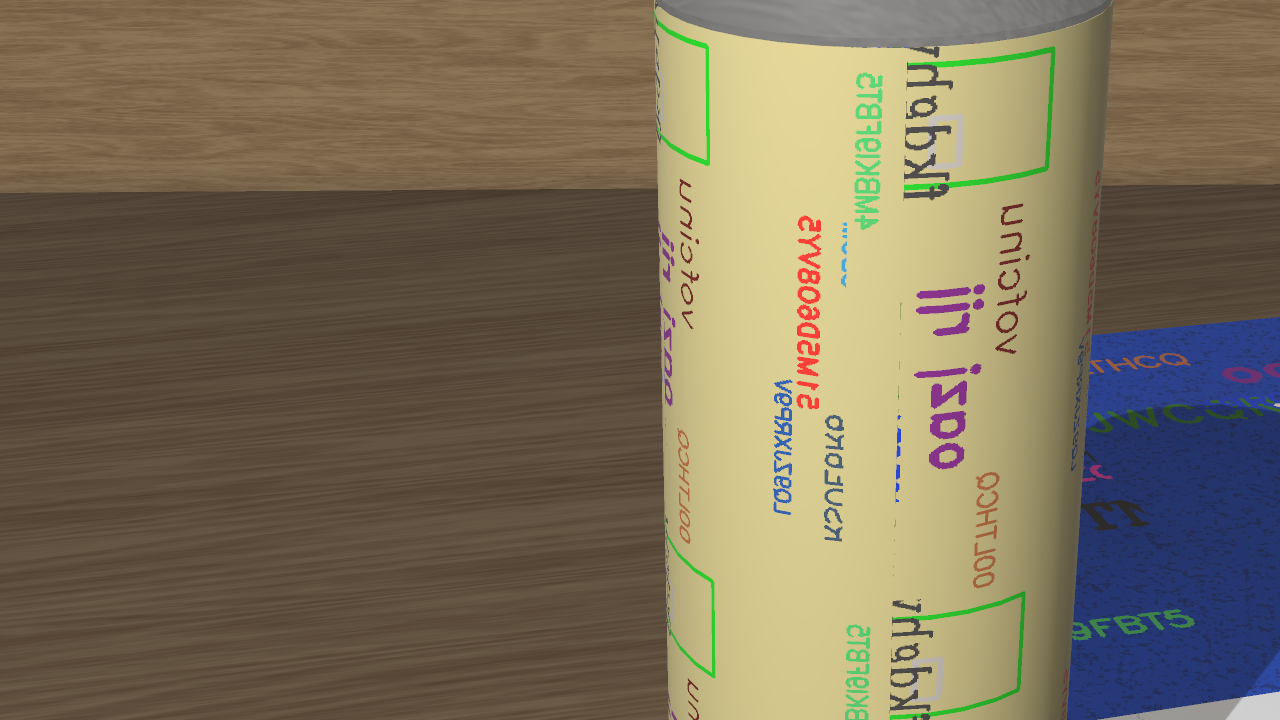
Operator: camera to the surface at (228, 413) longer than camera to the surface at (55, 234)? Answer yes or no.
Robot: no
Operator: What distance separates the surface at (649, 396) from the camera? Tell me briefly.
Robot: Approximately 2.20 metres.
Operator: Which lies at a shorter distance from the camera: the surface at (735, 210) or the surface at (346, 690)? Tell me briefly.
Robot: Should be the surface at (735, 210).
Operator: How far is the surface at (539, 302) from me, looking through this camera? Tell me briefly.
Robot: Estimated at 2.47 metres.
